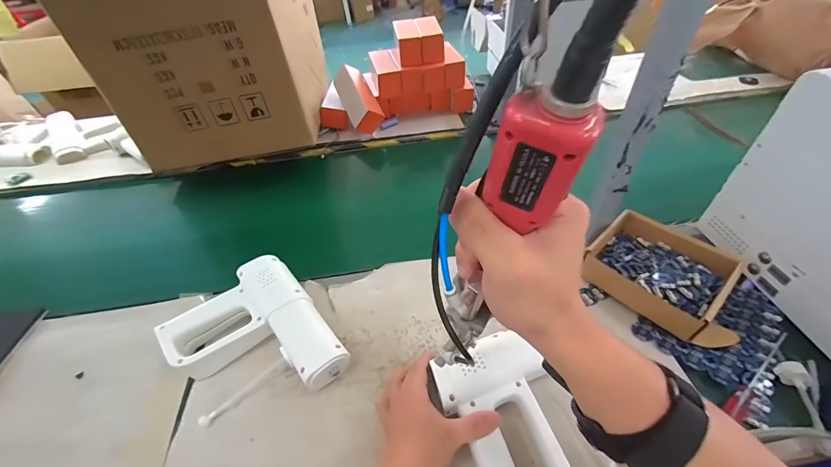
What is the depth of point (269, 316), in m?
0.45
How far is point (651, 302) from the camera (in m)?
0.49
